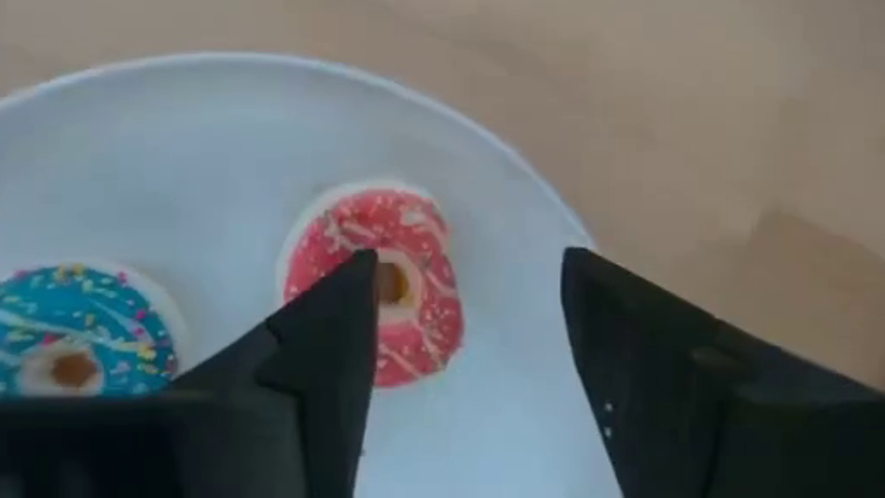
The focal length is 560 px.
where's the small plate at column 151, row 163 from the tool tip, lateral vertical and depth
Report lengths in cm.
left by 6.8 / up by 1.8 / forward by 1.7
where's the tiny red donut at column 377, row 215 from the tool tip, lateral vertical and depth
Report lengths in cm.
left by 2.0 / up by 0.6 / forward by 1.8
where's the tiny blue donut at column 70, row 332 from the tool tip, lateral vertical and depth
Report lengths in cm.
left by 8.2 / down by 1.3 / forward by 0.0
